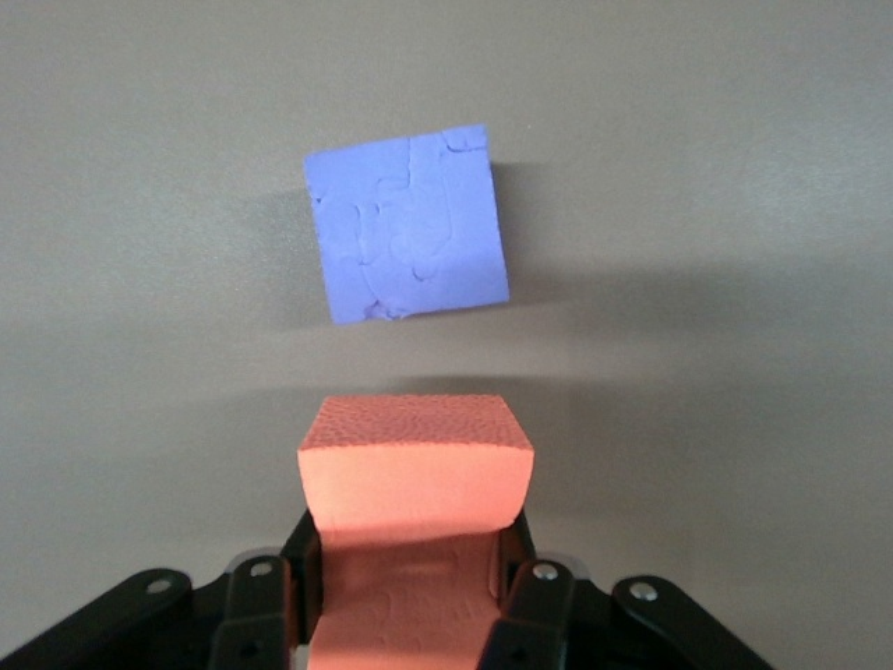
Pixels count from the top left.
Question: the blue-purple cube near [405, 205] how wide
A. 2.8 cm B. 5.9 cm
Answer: B. 5.9 cm

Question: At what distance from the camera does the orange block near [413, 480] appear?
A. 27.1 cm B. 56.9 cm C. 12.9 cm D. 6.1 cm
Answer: C. 12.9 cm

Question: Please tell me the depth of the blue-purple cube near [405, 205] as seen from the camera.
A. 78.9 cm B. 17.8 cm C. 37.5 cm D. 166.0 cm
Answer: B. 17.8 cm

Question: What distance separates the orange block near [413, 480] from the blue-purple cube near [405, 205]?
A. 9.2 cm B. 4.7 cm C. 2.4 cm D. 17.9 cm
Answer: A. 9.2 cm

